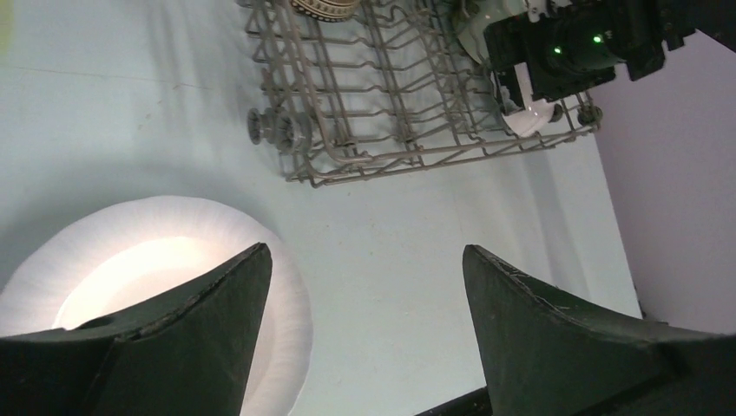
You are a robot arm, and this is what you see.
Compared with the dish rack near (382,107), which side is the round white plate near (149,243) on in the image, left or right?
Answer: left
which way does the dish rack near (382,107) move in the image to get to the round white plate near (149,243), up or down?
Answer: down
gripper goes 17 centimetres forward, fingertips short of the dish rack near (382,107)?
Answer: yes
Would a robot that picked up the round white plate near (149,243) and carried it to the dish rack near (382,107) need to move it farther from the camera or closer to the camera?
Answer: farther
